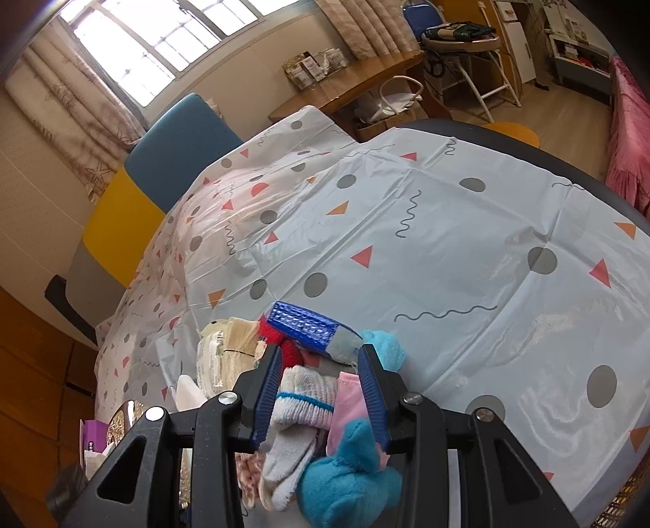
Point [374, 400] has a depth from the camera of 3.4 inches.
Point [198, 291] is at a depth of 14.2 inches.
The distance from the camera to point [376, 111] exceeds that to point [208, 363] by 15.6 inches.
Comparing how far point [327, 334] and point [460, 211] are from the camera, the nearer is point [327, 334].
Measured from the camera, point [172, 293] is 21.9 inches away.
The straight-line distance between point [198, 291] and point [208, 363] is 5.4 inches.
